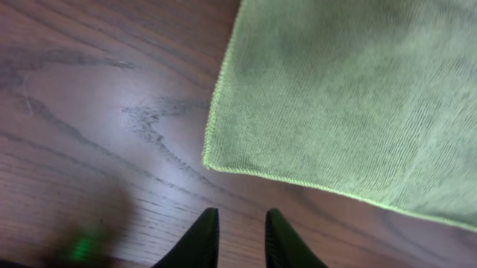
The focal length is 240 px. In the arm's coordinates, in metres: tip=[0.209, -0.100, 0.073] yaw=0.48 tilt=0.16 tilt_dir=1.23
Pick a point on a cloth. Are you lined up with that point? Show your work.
Cloth: at (343, 115)
Going straight down, the gripper lands at: (224, 139)
Gap right in the image ≈ 0.087 m
Gap up in the image ≈ 0.018 m
Image right, in the arm's axes = (cos(yaw), sin(yaw)) = (cos(0.48), sin(0.48)) = (0.887, 0.462)
Image up, in the arm's axes = (-sin(yaw), cos(yaw)) = (-0.462, 0.887)
Move = gap right × image right + gap up × image up = 0.087 × (0.887, 0.462) + 0.018 × (-0.462, 0.887) = (0.069, 0.056) m
Target = tip + move = (0.209, -0.100) + (0.069, 0.056) = (0.278, -0.044) m
Distance to move = √(0.069² + 0.056²) = 0.089 m
Lined up (within 0.02 m)? 0.089 ≥ 0.02, so no
